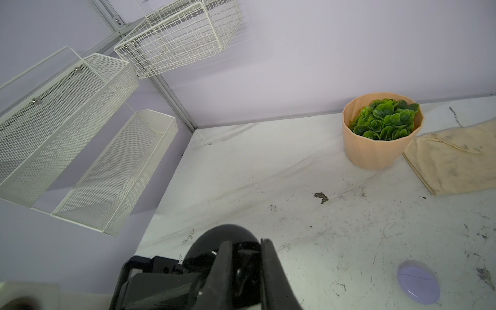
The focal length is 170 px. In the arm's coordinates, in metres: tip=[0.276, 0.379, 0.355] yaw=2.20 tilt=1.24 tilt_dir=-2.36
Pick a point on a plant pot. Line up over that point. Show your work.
Plant pot: pixel (372, 154)
Going straight down, the gripper lands at: (243, 249)
Error right in the image: about 0.182 m
Error up in the image: about 0.210 m
Image right, in the arm's axes = (cos(yaw), sin(yaw)) = (cos(2.20), sin(2.20)) = (-0.589, 0.808)
Image up, in the arm's axes = (-sin(yaw), cos(yaw)) = (-0.808, -0.589)
Move = error right * image right + error up * image up = 0.182 * (-0.589, 0.808) + 0.210 * (-0.808, -0.589) = (-0.277, 0.023) m
Goal = tip + move = (0.276, 0.379) + (-0.277, 0.023) = (-0.001, 0.402) m
Distance to move = sqrt((-0.277)^2 + 0.023^2) = 0.278 m
Lined up before moving (within 0.02 m)? 0.278 >= 0.02, so no
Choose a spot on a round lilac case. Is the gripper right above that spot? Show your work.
Round lilac case: pixel (417, 281)
Going straight down, the gripper lands at: (243, 249)
Error right in the image: about 0.164 m
Error up in the image: about 0.013 m, ignoring height (the point only appears below the landing spot because of the viewpoint)
Image right, in the arm's axes = (cos(yaw), sin(yaw)) = (cos(2.20), sin(2.20)) = (-0.589, 0.808)
Image up, in the arm's axes = (-sin(yaw), cos(yaw)) = (-0.808, -0.589)
Move = error right * image right + error up * image up = 0.164 * (-0.589, 0.808) + 0.013 * (-0.808, -0.589) = (-0.107, 0.125) m
Goal = tip + move = (0.276, 0.379) + (-0.107, 0.125) = (0.169, 0.504) m
Distance to move = sqrt((-0.107)^2 + 0.125^2) = 0.165 m
Lined up (within 0.02 m)? 0.165 >= 0.02, so no
